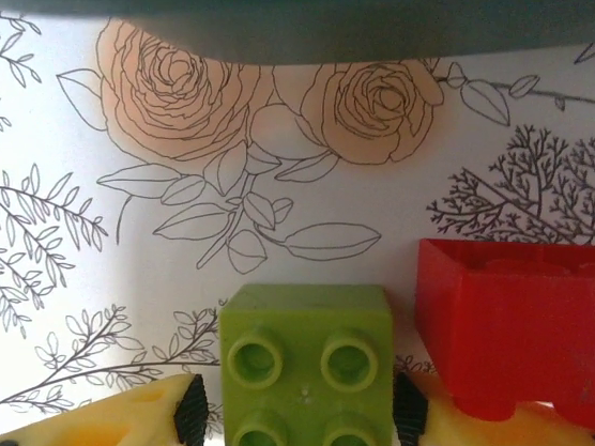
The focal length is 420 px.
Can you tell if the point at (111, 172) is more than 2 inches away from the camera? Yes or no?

yes

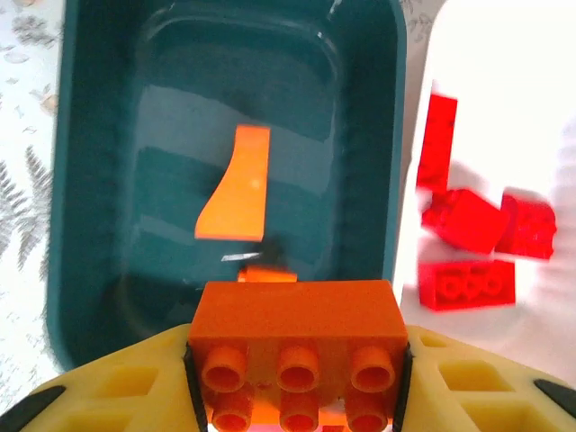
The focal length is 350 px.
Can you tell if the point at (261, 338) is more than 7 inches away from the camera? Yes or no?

no

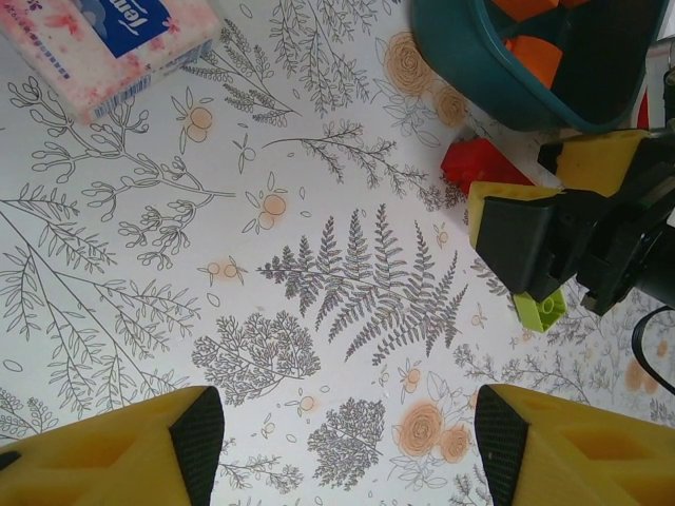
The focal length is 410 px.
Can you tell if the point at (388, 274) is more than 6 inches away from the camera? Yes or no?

yes

